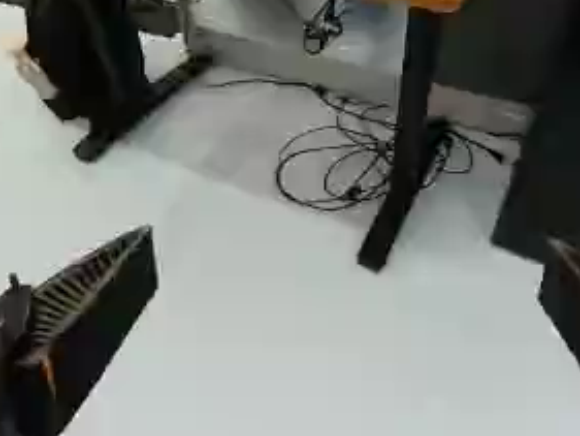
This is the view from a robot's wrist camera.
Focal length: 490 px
[INFO] the spot at pixel [65, 65] z-depth: 4.5 ft
[INFO] the spot at pixel [151, 133] z-depth: 4.9 ft
[INFO] the spot at pixel [442, 341] z-depth: 3.3 ft
